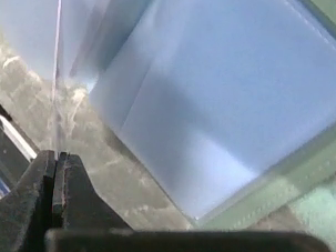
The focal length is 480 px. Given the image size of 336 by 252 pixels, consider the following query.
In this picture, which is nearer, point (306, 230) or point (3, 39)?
point (306, 230)

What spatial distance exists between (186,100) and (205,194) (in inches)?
1.42

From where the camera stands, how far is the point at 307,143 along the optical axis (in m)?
0.142

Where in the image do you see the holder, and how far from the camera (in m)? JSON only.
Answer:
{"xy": [244, 82], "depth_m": 0.142}

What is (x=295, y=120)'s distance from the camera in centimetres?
13.7

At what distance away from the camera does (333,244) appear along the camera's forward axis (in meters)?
0.156

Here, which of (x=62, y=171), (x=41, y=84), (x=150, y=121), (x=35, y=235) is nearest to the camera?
(x=35, y=235)

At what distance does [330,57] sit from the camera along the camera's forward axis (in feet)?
0.406

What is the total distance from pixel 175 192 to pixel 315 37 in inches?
3.34

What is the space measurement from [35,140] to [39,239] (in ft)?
0.621

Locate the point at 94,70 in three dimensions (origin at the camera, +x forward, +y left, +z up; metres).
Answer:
(0.182, 0.028, 0.021)

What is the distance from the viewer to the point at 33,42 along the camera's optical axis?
0.196 meters

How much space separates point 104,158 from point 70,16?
0.246 ft

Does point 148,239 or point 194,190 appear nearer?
point 148,239

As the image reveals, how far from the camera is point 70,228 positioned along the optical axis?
8.5 cm

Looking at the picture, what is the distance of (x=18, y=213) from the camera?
0.090 m

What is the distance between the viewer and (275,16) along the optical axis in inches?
5.00

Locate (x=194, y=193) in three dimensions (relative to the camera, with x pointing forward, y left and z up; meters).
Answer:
(0.178, -0.009, -0.024)
